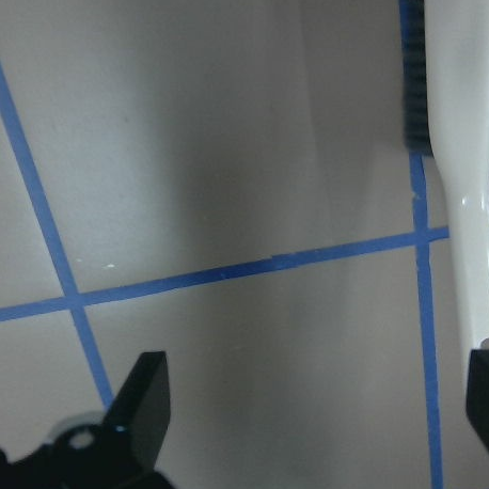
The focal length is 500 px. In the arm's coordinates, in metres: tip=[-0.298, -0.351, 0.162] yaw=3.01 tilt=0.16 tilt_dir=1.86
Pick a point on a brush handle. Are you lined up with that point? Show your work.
Brush handle: pixel (462, 17)
Going straight down, the gripper lands at: (285, 208)
Offset right in the picture ≈ 0.082 m
Offset up in the picture ≈ 0.109 m
Picture right, in the arm's axes = (cos(yaw), sin(yaw)) = (cos(3.01), sin(3.01)) = (-0.991, 0.131)
Picture up, in the arm's axes = (-sin(yaw), cos(yaw)) = (-0.131, -0.991)
Move = offset right · picture right + offset up · picture up = 0.082 · (-0.991, 0.131) + 0.109 · (-0.131, -0.991) = (-0.096, -0.097) m
Target = tip + move = (-0.298, -0.351) + (-0.096, -0.097) = (-0.394, -0.448) m
Length of the move = √((-0.096)² + (-0.097)²) = 0.136 m
Lined up (within 0.02 m)? 0.136 ≥ 0.02, so no
